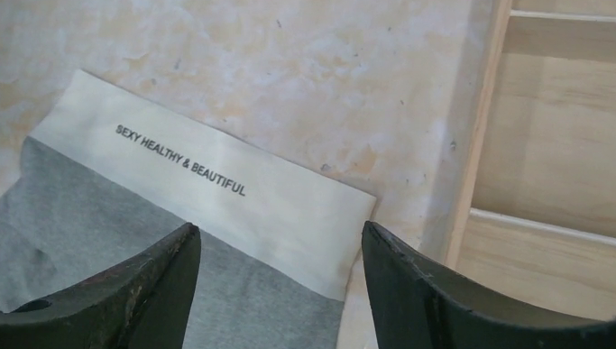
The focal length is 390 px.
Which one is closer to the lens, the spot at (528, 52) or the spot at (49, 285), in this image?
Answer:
The spot at (528, 52).
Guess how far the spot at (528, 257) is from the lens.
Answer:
About 0.234m.
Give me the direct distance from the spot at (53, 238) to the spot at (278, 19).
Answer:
About 0.267m.
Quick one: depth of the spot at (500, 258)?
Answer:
About 0.238m.
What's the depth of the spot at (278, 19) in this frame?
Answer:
About 0.300m.
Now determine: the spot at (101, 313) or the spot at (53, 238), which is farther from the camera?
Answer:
The spot at (53, 238).
